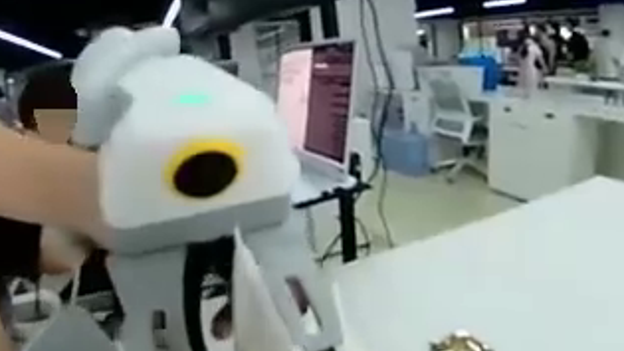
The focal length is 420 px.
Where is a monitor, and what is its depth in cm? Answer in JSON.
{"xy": [315, 72], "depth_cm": 77.2}
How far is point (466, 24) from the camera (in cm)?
496.8
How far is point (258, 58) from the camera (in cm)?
465.7
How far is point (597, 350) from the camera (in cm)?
36.9
